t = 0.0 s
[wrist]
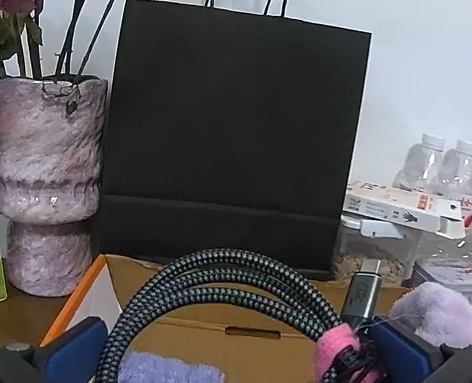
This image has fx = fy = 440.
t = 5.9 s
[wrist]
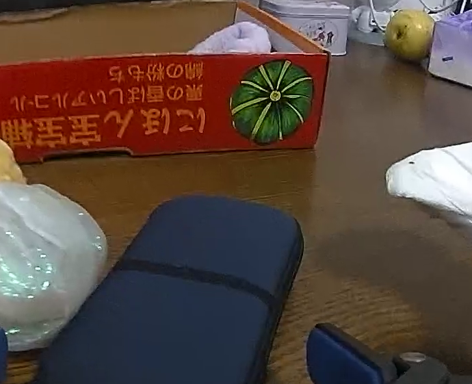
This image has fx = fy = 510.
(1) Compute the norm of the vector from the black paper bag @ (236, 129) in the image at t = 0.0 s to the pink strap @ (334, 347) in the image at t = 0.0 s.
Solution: 327 mm
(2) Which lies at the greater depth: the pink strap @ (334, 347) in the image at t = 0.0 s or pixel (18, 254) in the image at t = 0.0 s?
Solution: pixel (18, 254) in the image at t = 0.0 s
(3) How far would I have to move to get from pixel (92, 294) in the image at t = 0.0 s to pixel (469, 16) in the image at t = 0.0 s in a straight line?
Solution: 598 mm
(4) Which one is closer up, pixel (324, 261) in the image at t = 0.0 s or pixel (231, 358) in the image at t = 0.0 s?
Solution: pixel (231, 358) in the image at t = 0.0 s
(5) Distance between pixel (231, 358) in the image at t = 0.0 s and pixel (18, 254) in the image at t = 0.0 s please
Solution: 258 mm
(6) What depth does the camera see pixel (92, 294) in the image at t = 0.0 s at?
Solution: 371 mm
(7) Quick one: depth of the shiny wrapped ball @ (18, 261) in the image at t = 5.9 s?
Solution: 141 mm
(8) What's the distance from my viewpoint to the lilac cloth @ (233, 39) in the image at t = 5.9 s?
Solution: 378 mm
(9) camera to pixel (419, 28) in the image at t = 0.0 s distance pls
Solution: 531 mm
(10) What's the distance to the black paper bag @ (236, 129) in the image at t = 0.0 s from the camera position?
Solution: 432 mm
